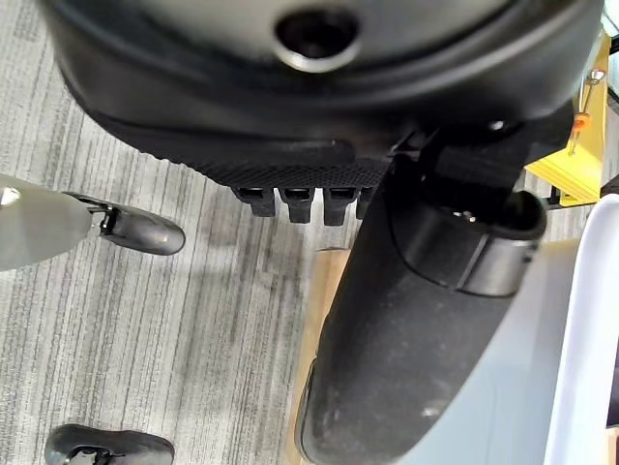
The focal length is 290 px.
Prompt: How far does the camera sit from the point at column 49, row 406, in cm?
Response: approx. 46.9 cm

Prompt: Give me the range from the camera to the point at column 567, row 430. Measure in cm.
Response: approx. 20.2 cm

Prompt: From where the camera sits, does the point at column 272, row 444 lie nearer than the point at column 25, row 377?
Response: nope

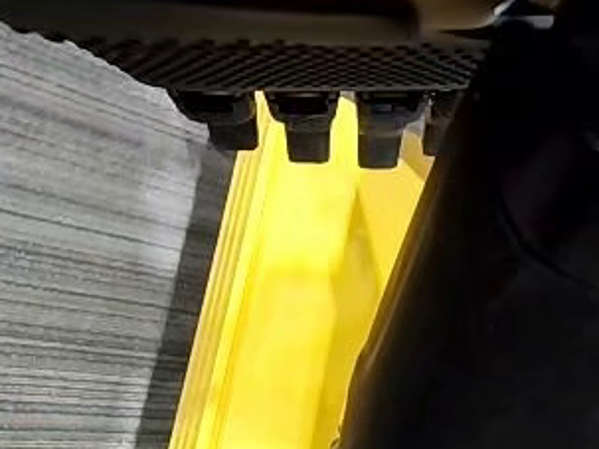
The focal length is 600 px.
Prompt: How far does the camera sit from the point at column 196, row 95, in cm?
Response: approx. 12.5 cm

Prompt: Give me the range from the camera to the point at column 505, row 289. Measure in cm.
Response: approx. 6.6 cm

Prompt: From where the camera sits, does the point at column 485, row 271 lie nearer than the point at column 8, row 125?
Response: yep

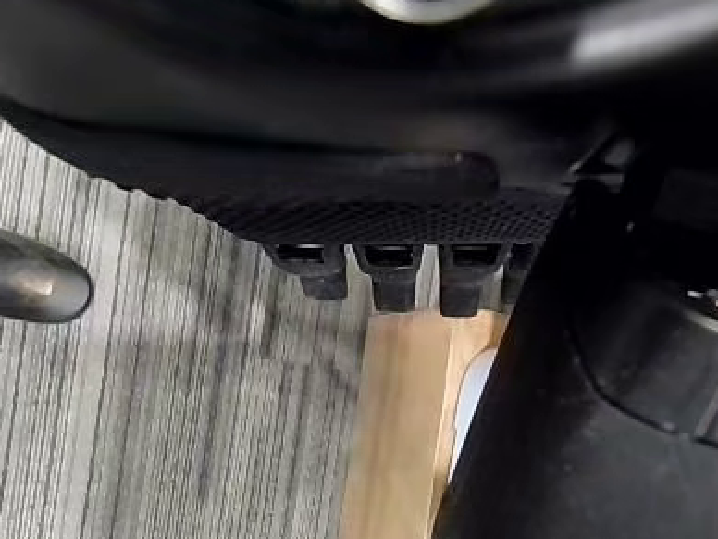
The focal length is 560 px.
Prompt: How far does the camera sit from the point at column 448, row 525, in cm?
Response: approx. 7.9 cm

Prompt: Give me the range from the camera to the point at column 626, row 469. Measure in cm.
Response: approx. 6.1 cm

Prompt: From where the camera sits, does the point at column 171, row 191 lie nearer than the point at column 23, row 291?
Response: yep

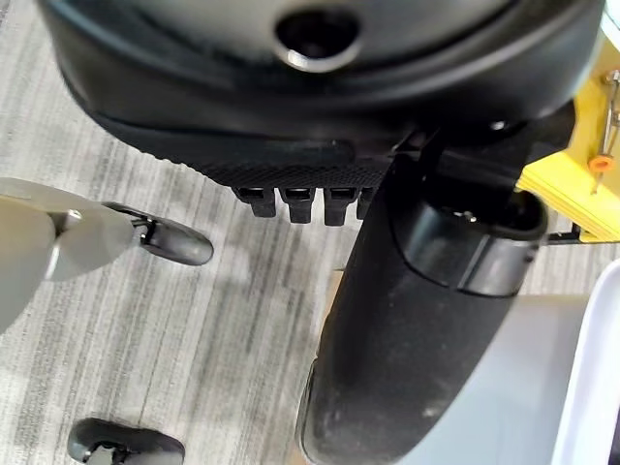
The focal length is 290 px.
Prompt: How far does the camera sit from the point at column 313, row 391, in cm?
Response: approx. 9.5 cm

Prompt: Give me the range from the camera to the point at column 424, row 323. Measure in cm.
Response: approx. 6.9 cm

